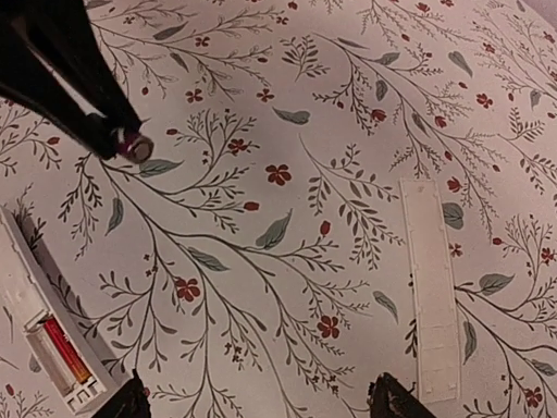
Is it the spot at (72,261) or the spot at (444,75) that's farther from the camera?
The spot at (444,75)
How far do you reckon the spot at (202,196) is from the spot at (276,228)?
5.3 centimeters
Tell me how far into the scene the spot at (405,11) sits, measured from the camera.
32.5 centimeters
How much distance lies between the spot at (72,261) and the spot at (431,122), point to point?
28.3 centimeters
Checking: how far is the spot at (329,37) from my camera right now?
30.2 centimeters
How far does the spot at (202,196) lie from the point of view of this shot?
24.0 centimeters
Can you tell how far the spot at (431,122) is from the camera?
27.2 centimeters
